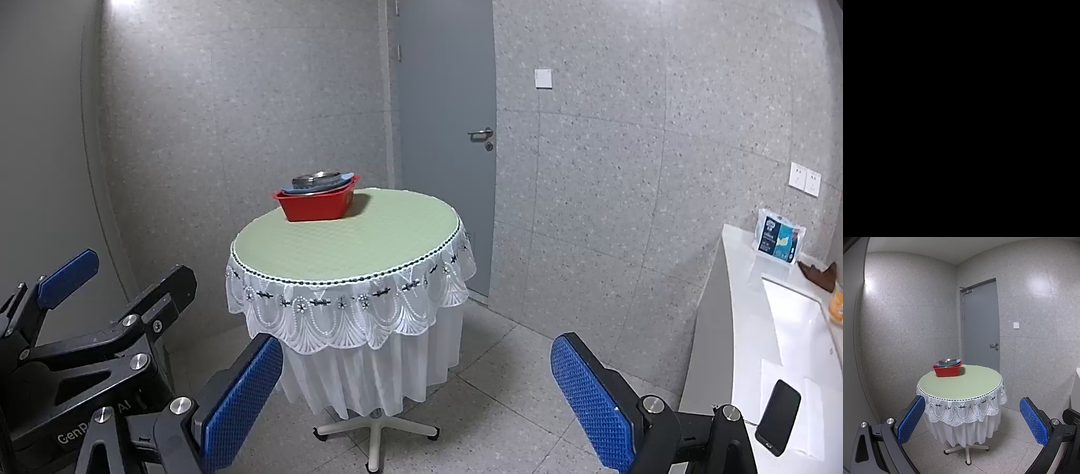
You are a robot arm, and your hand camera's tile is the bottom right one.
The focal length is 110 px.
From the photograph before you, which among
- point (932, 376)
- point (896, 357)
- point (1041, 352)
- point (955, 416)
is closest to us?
point (955, 416)

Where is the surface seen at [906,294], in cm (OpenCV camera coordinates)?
(-93.9, -102.9, 153.4)

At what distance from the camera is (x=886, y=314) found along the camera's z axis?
4.517 ft

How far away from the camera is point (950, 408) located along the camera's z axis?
0.544 meters

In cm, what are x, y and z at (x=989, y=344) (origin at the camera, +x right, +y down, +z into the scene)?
(48.5, -19.2, 193.1)

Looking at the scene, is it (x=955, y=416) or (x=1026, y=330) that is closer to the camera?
(x=955, y=416)

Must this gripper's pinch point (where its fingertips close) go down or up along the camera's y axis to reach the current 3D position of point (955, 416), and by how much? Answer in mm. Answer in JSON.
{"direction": "down", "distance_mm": 281}

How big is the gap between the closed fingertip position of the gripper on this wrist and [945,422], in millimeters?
546

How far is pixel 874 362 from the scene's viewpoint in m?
1.310

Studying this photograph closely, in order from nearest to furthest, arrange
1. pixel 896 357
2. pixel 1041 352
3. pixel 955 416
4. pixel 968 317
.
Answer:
1. pixel 955 416
2. pixel 1041 352
3. pixel 896 357
4. pixel 968 317

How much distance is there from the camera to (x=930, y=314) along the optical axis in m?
1.904

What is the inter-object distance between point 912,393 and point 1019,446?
72.41 inches

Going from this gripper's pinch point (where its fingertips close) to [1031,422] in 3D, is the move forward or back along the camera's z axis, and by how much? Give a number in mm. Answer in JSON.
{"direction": "back", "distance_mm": 57}

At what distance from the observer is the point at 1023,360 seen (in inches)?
57.85

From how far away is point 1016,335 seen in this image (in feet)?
4.976

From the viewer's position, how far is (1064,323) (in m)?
0.929

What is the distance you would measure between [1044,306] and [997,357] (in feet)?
3.676

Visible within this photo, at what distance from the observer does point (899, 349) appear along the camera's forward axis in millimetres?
1600

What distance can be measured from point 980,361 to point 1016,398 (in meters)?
0.965

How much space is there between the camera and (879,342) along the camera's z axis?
53.28 inches

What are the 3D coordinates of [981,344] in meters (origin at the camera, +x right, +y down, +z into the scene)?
(0.367, -0.199, 2.070)

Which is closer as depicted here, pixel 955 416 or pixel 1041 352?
pixel 955 416

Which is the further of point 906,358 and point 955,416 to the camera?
point 906,358

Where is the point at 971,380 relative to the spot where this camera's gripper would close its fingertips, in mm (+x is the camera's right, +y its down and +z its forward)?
(61, 130, 658)

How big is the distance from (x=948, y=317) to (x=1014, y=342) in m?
1.359

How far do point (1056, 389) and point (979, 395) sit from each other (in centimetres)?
130.9

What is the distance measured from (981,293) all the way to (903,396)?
2.274 meters
